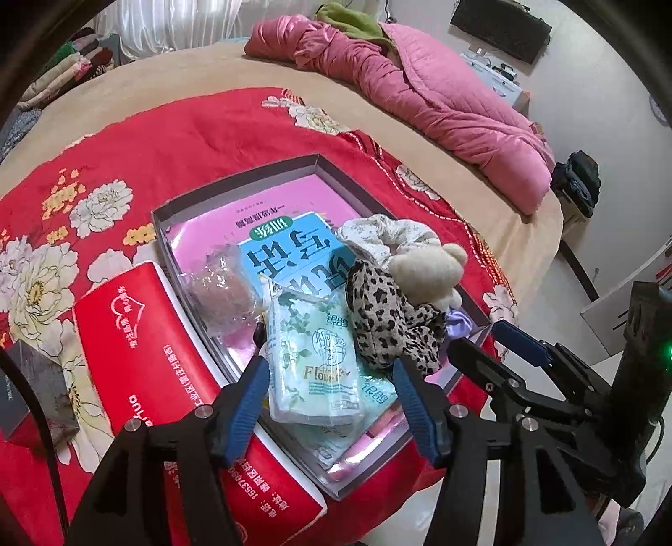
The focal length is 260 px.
Prompt: Compute the depth of pixel column 189, row 355 in camera coordinates. (Unit: millimeters)
Response: Approximately 114 millimeters.

Prompt: What is the Euclidean distance between pixel column 504, row 344 and pixel column 372, row 81? (Unit: millimeters)
Response: Approximately 736 millimeters.

Prompt: Is pixel column 504, row 344 or pixel column 515, row 285 the nearer one?
Response: Pixel column 504, row 344.

Prompt: How much farther off is pixel column 554, row 329 than pixel column 372, row 81? (Unit: millimeters)
Response: Approximately 505 millimeters.

Prompt: Guess how far pixel column 287, row 122 is from the lens. (Unit: millimeters)
Response: Approximately 368 millimeters.

Prompt: the camera and pixel column 341, row 153 less than 700 millimeters apart?
Response: Yes.

Prompt: Tell me how far it is between pixel column 287, row 122 and pixel column 189, row 355. (Unit: millimeters)
Response: Approximately 412 millimeters.

